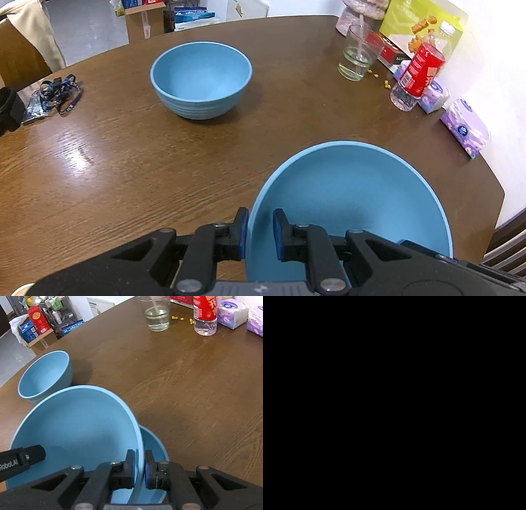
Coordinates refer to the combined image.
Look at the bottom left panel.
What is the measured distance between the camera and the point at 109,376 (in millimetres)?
424

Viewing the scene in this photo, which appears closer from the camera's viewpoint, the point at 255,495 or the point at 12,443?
the point at 255,495

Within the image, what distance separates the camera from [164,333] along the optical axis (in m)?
0.48

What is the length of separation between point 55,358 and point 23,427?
0.32 metres

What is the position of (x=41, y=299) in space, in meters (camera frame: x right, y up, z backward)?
(-0.975, 1.117, -1.560)

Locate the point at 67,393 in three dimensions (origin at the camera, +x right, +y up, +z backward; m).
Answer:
(-0.062, 0.010, -0.170)

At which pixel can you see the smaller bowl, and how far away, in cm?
(44, 376), 44.7 cm

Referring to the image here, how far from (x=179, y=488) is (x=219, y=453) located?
0.23m

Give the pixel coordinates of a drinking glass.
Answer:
(157, 312)

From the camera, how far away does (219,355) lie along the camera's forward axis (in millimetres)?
385

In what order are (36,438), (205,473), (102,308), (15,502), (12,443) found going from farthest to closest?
(102,308) > (36,438) > (12,443) > (205,473) > (15,502)

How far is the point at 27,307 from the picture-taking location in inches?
78.75

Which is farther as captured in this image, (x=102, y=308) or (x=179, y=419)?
(x=102, y=308)

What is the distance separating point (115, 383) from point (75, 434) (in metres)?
0.23

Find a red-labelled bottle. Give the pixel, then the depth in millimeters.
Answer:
[205,299], 351 millimeters

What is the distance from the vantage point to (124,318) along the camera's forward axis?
1.922ft

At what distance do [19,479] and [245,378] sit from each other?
42.1 centimetres

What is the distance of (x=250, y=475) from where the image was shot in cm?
22.5

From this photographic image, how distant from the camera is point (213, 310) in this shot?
370mm

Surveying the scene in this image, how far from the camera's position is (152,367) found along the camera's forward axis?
0.41m
